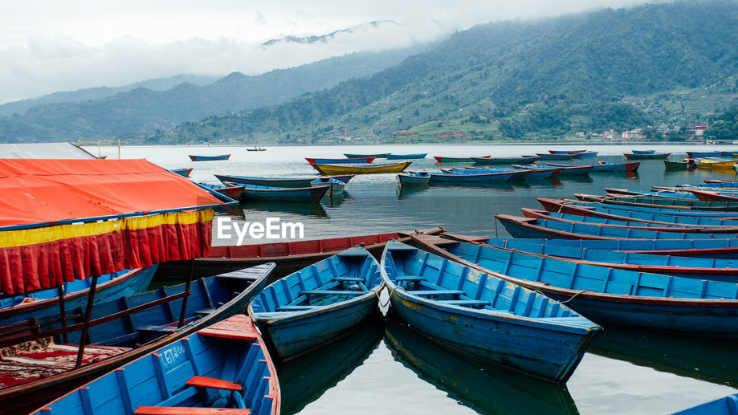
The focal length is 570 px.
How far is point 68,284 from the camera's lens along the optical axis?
14100 mm

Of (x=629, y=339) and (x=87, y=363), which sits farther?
(x=629, y=339)

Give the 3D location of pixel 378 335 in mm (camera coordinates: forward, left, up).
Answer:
(12644, -209, -2871)

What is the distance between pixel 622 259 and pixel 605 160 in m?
70.2

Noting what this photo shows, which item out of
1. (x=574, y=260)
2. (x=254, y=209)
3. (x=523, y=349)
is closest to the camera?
(x=523, y=349)

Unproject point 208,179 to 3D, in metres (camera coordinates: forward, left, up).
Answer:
(63.20, 17.93, 3.10)

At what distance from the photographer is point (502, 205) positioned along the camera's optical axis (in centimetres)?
3739

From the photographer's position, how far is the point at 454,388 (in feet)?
32.7

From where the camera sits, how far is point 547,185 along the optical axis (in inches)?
2030

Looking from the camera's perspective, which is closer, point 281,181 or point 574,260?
point 574,260

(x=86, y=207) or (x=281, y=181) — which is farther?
(x=281, y=181)

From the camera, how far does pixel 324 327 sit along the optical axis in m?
11.1

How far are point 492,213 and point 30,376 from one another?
2837 cm

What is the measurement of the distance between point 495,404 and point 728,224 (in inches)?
570

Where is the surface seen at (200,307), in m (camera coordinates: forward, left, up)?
(11.77, 3.53, -2.10)

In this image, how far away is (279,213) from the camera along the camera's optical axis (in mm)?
36314

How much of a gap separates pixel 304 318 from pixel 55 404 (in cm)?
502

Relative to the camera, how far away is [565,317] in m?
9.47

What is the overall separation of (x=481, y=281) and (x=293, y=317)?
436 centimetres

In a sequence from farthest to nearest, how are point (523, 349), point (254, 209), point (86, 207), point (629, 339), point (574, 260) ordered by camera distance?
point (254, 209), point (574, 260), point (629, 339), point (523, 349), point (86, 207)

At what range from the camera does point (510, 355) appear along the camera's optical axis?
384 inches

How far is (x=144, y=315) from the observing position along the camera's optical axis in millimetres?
10782

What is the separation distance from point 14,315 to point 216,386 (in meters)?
5.26
